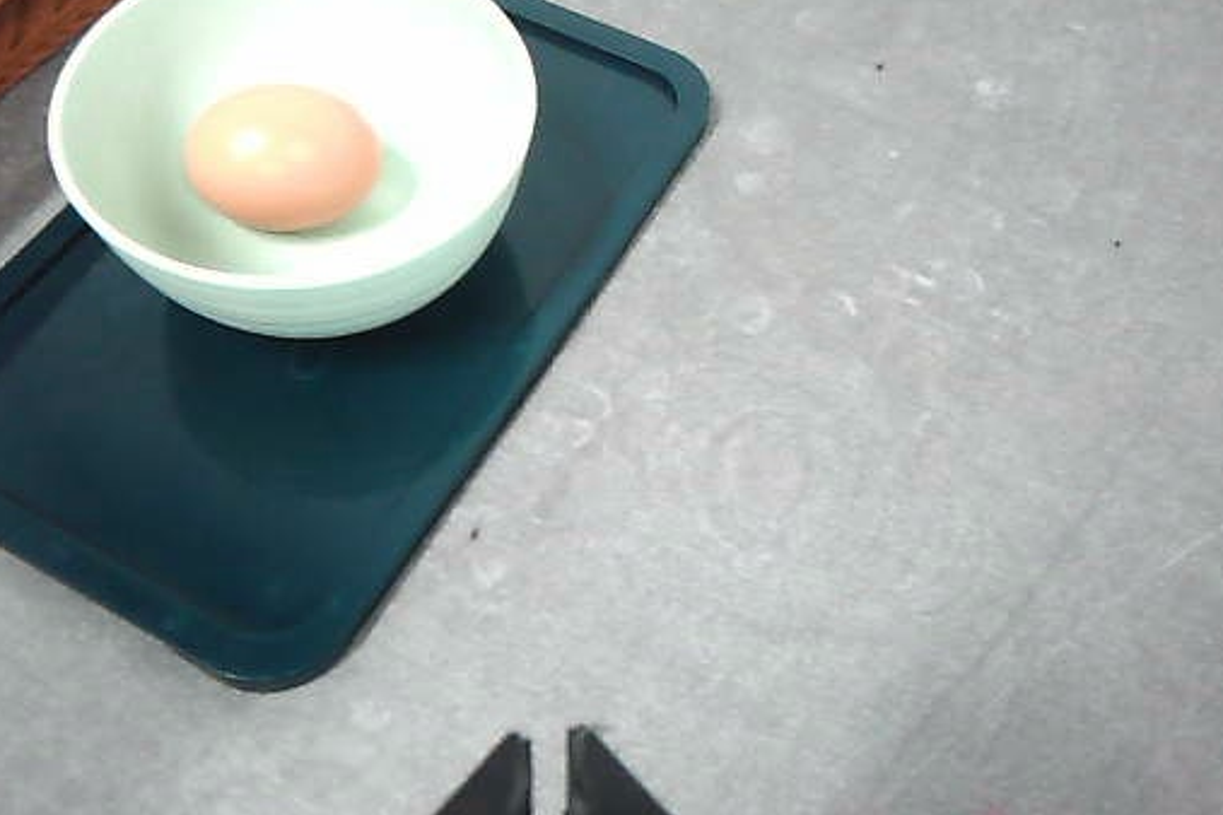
I'm about to grab the small smooth reddish-brown egg. How wide is it in cm? A rough figure will do.

~6 cm

Distance of the small smooth reddish-brown egg from the lens in cm? A rough figure will do.

~32 cm

